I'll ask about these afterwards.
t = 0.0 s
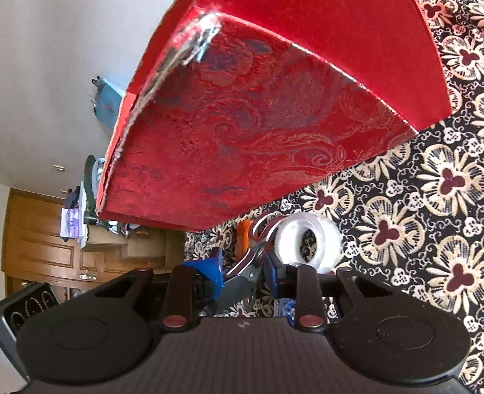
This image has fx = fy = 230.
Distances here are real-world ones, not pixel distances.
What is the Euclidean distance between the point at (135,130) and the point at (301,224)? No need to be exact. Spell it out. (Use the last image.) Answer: Twelve centimetres.
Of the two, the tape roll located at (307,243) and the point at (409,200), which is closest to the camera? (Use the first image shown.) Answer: The point at (409,200).
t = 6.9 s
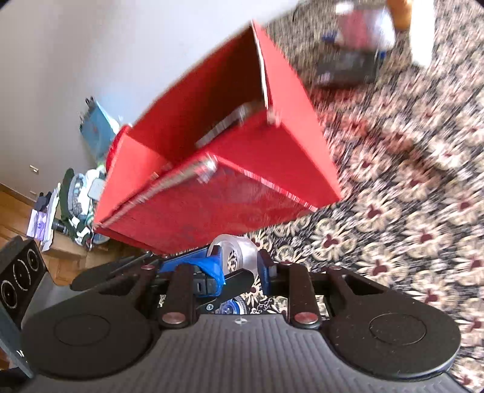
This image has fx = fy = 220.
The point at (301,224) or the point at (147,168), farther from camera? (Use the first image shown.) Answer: The point at (301,224).
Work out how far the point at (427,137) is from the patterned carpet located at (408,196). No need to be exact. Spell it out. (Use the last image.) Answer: Seven centimetres.
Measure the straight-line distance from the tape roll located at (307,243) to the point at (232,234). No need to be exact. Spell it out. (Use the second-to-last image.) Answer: Nine centimetres.
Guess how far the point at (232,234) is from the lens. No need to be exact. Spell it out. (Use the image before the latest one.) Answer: Twenty-three centimetres.
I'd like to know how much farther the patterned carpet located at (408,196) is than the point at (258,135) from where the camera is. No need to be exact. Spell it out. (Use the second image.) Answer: Three centimetres.
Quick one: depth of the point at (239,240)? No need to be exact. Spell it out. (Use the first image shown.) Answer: Twenty centimetres.
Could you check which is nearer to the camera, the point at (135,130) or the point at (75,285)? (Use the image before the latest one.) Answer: The point at (135,130).
